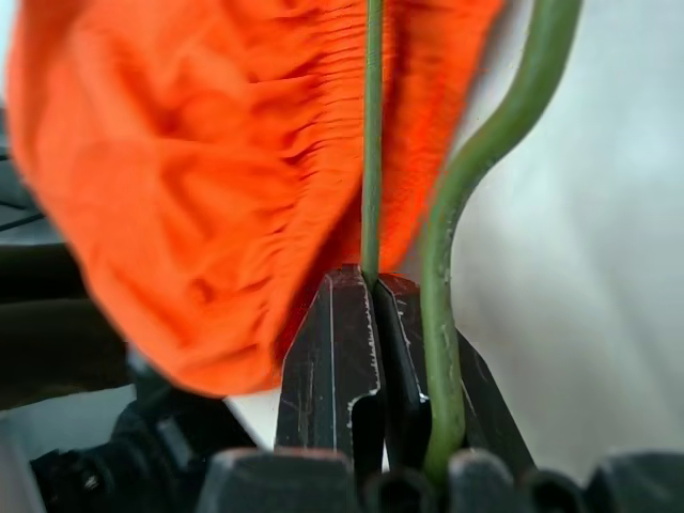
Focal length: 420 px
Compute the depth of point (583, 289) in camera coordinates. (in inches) ~4.5in
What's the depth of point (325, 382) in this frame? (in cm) ~6.0cm
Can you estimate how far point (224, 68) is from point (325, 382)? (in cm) ~13.1cm
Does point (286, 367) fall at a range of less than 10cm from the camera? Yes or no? Yes
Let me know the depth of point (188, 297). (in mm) ~155mm
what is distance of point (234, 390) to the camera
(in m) ~0.142m
